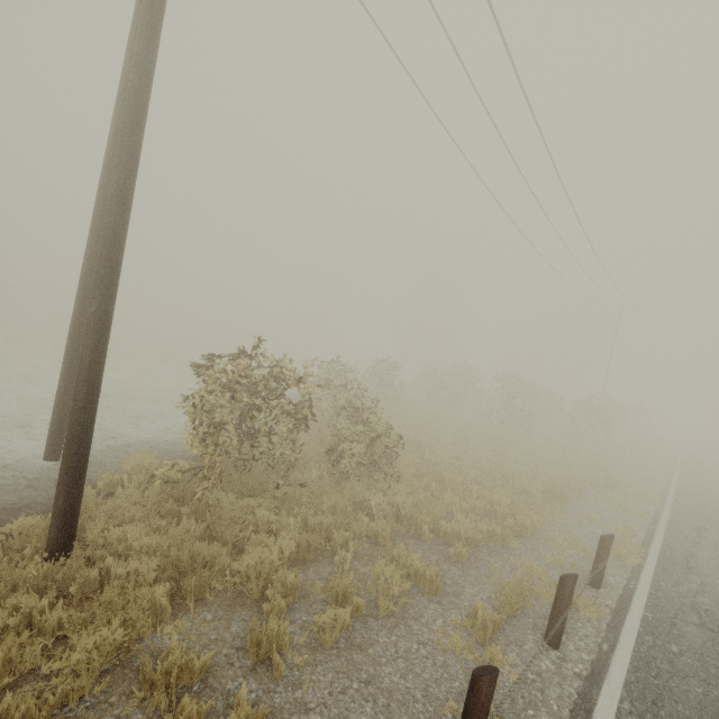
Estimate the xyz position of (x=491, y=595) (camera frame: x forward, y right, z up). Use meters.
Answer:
(5.73, 2.11, -3.77)

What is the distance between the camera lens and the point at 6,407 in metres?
9.99

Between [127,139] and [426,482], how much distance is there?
970 centimetres

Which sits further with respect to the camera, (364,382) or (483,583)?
(364,382)

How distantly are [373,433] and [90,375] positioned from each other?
6.01m

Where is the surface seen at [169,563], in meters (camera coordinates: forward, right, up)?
(4.93, -2.61, -2.80)

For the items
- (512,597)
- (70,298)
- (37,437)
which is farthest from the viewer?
(70,298)

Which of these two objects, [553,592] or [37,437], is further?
[37,437]

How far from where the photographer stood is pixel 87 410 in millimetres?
4500

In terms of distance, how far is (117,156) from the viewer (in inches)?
175

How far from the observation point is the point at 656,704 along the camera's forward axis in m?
4.11

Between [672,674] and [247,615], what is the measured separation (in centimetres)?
547

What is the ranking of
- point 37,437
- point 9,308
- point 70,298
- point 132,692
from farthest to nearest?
point 70,298 → point 9,308 → point 37,437 → point 132,692

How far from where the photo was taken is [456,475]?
34.1ft

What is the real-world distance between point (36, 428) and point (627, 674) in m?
12.4

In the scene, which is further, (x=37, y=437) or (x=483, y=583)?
(x=37, y=437)

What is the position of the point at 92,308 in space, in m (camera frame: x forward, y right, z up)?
(4.45, -3.30, 0.63)

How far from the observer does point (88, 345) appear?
14.6 ft

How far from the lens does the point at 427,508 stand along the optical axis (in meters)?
7.46

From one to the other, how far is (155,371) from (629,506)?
71.2 feet

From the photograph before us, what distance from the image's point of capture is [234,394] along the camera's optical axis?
7055 mm

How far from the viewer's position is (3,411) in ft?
31.6
